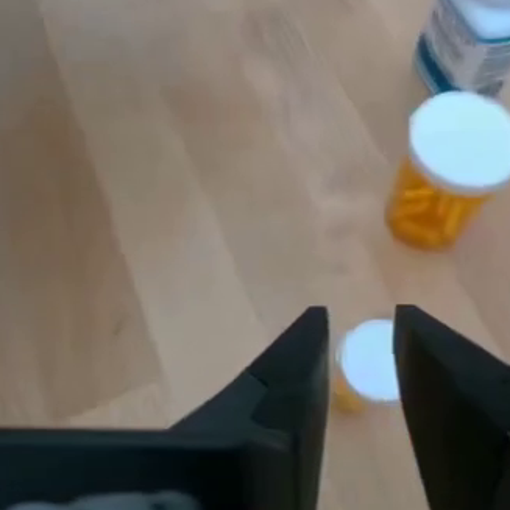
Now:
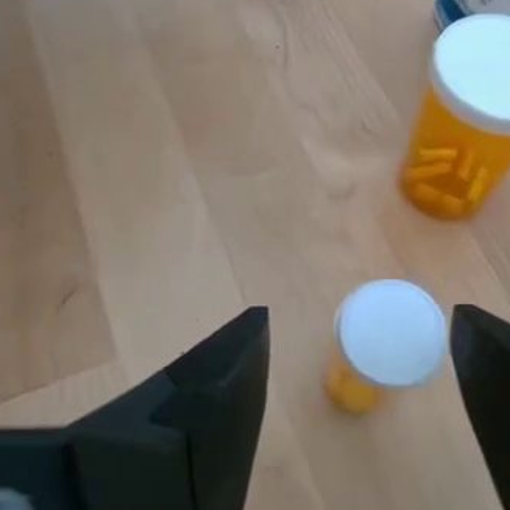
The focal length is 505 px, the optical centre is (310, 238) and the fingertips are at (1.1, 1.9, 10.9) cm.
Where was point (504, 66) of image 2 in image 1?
[465, 139]
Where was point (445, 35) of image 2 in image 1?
[419, 112]
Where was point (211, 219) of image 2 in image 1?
[231, 258]
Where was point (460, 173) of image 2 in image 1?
[438, 211]
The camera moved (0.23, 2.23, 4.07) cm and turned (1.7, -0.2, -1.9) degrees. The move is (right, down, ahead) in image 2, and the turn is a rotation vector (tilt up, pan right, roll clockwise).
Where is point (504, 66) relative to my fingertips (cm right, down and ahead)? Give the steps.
Match in image 1: (465, 139)
Lens distortion: small
Without the rotation = (465, 139) rotated by (-1.7, 0.2, 1.9) degrees = (469, 160)
Parallax in y = 160 − 66 = 94 px
Pixels from centre = 160 − 238 = -78 px
Depth = (focal length × move down − pixels from centre × move ahead) ÷ parallax = (505 × 2.23 − (-78) × 4.07) ÷ 94 = (1126.15 − (-317.46)) ÷ 94 = 1443.61 ÷ 94 = 15.4 cm
Right of the camera = (x − centre x) × depth ÷ focal length = (504 − 310) × 15.4 ÷ 505 = 5.9 cm
Down from the camera = (y − centre y) × depth ÷ focal length = (66 − 238) × 15.4 ÷ 505 = -5.2 cm
From the fingertips = (right, down, depth) − fingertips = (5.9, -5.2, 15.4) − (1.1, 1.9, 10.9) = (4.8, -7.1, 4.5) cm
Between the fingers? no
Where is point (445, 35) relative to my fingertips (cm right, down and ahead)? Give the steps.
Match in image 1: (419, 112)
Lens distortion: small
Without the rotation = (419, 112) rotated by (-1.7, 0.2, 1.9) degrees = (424, 131)
Parallax in y = 131 − 35 = 96 px
Pixels from centre = 131 − 238 = -107 px
Depth = (focal length × move down − pixels from centre × move ahead) ÷ parallax = (505 × 2.23 − (-107) × 4.07) ÷ 96 = (1126.15 − (-435.49)) ÷ 96 = 1561.64 ÷ 96 = 16.3 cm
Right of the camera = (x − centre x) × depth ÷ focal length = (445 − 310) × 16.3 ÷ 505 = 4.4 cm
Down from the camera = (y − centre y) × depth ÷ focal length = (35 − 238) × 16.3 ÷ 505 = -6.6 cm
From the fingertips = (right, down, depth) − fingertips = (4.4, -6.6, 16.3) − (1.1, 1.9, 10.9) = (3.3, -8.5, 5.4) cm
Between the fingers? no
